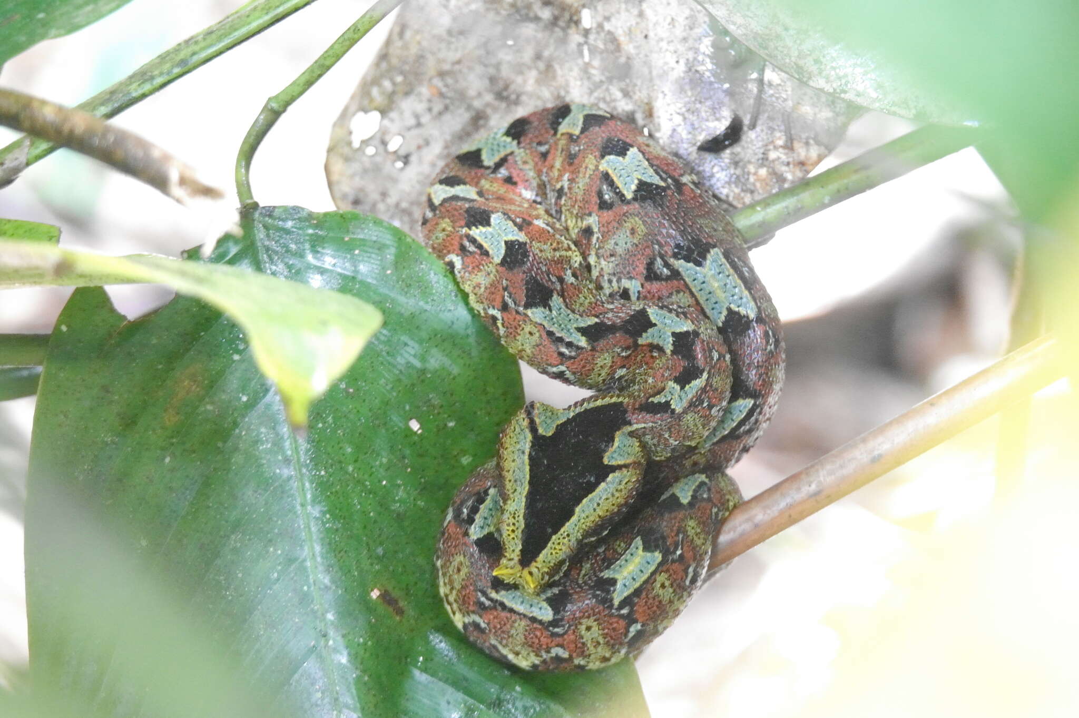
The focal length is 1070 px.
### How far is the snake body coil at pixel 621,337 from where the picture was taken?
441 millimeters

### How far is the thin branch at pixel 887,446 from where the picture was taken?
348 millimeters

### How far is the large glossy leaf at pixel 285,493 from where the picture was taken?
348 millimeters

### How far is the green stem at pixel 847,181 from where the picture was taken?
414 millimeters

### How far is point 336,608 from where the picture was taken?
345 millimeters

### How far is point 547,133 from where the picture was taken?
484 millimeters

